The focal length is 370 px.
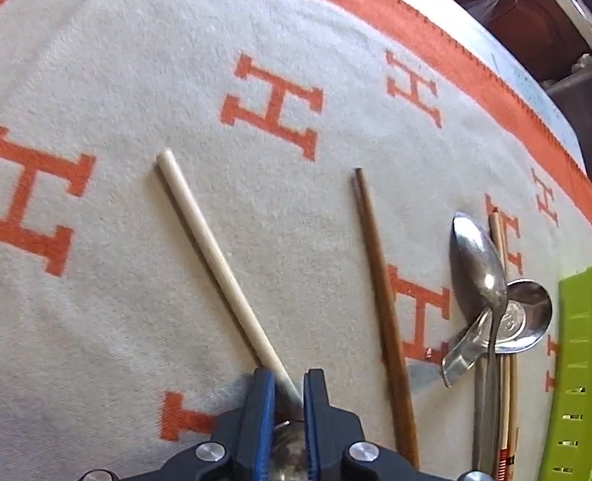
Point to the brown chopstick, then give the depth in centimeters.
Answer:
(384,310), 15.7 centimeters

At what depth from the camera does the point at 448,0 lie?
0.326 meters

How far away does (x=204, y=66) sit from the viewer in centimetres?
14.9

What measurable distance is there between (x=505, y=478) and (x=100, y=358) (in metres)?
0.231

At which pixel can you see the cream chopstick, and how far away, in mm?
[217, 267], 126 mm

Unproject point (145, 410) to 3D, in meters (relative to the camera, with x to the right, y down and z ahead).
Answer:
(-0.049, 0.054, 0.103)

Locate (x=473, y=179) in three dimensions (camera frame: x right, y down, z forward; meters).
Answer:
(0.116, -0.042, 0.222)

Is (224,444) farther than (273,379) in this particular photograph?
No

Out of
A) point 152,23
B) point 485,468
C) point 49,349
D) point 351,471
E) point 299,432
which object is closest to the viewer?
point 351,471

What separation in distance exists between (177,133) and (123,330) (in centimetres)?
7.6

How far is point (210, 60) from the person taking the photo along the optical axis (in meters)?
0.151

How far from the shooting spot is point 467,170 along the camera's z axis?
221 millimetres

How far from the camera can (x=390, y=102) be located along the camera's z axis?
200 millimetres

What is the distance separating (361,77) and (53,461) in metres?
0.227

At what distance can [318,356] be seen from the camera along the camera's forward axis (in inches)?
5.40

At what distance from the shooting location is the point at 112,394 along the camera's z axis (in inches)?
3.93

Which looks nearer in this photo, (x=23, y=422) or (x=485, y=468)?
(x=23, y=422)

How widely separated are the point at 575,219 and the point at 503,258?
0.210 metres

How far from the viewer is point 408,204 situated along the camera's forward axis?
0.183 meters
